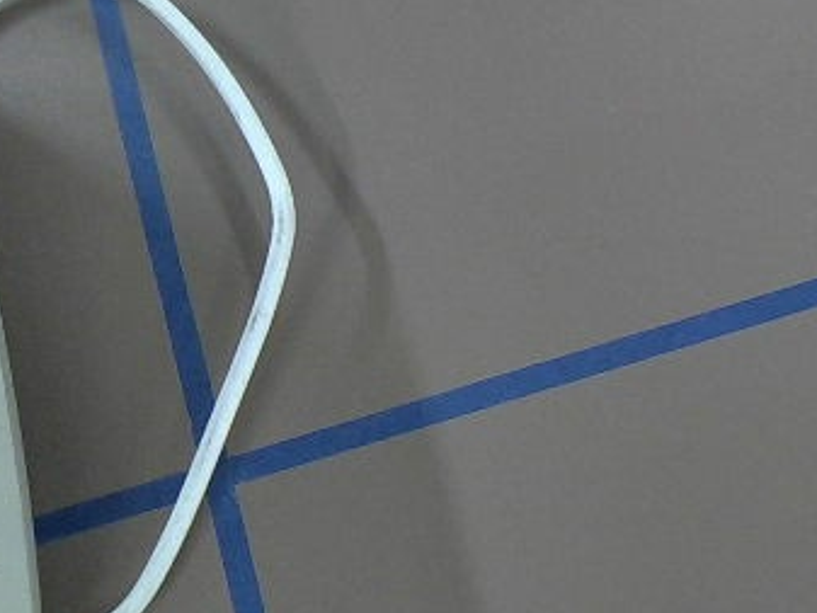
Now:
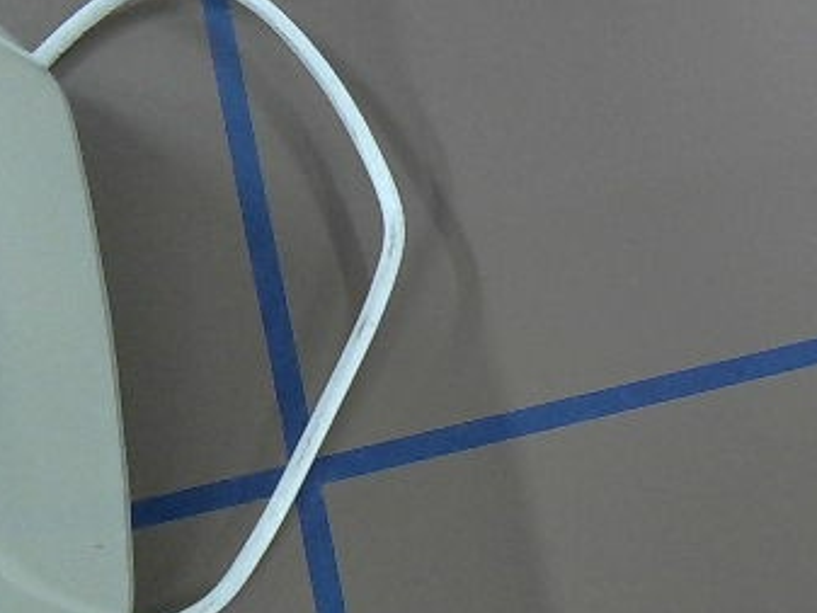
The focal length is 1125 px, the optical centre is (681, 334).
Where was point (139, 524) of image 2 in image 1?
[49, 536]
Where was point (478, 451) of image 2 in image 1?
[395, 442]
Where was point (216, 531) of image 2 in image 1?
[129, 540]
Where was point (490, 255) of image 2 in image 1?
[398, 234]
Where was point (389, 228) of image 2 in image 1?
[277, 214]
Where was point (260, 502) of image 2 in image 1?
[167, 508]
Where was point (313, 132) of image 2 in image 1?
[208, 117]
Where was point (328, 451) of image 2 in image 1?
[234, 451]
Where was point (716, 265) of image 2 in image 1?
[638, 227]
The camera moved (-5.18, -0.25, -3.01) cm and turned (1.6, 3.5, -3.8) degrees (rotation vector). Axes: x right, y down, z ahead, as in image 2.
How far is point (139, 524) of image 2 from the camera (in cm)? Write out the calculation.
Match in image 1: (49, 536)
Lens distortion: small
Corrected for the turn = (49, 536) rotated by (-1.6, -3.5, 3.8) degrees = (-62, 530)
Disparity in x = -62 − 139 = -201 px
Pixels from centre = -62 − 681 = -743 px
Depth = (focal length × move right − pixels from centre × move ahead) ÷ disparity = (1125 × (-5.18) − (-743) × (-3.01)) ÷ (-201) = (-5827.5 − 2236.43) ÷ (-201) = -8063.93 ÷ (-201) = 40.1 cm
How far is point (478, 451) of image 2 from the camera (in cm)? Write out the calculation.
Match in image 1: (395, 442)
Lens distortion: small
Corrected for the turn = (395, 442) rotated by (-1.6, -3.5, 3.8) degrees = (312, 454)
Disparity in x = 312 − 478 = -166 px
Pixels from centre = 312 − 681 = -369 px
Depth = (focal length × move right − pixels from centre × move ahead) ÷ disparity = (1125 × (-5.18) − (-369) × (-3.01)) ÷ (-166) = (-5827.5 − 1110.69) ÷ (-166) = -6938.19 ÷ (-166) = 41.8 cm
